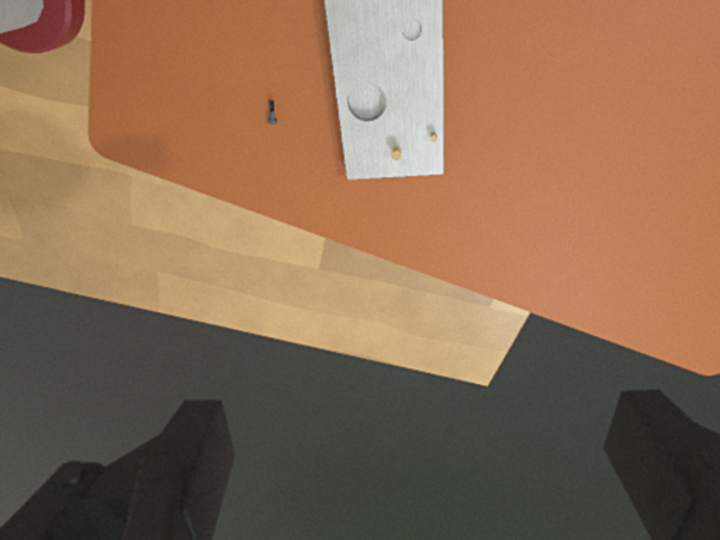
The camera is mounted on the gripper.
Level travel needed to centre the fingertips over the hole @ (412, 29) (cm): 3
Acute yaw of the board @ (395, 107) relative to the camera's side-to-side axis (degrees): 84
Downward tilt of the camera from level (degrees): 54
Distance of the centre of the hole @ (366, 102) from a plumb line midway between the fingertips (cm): 4
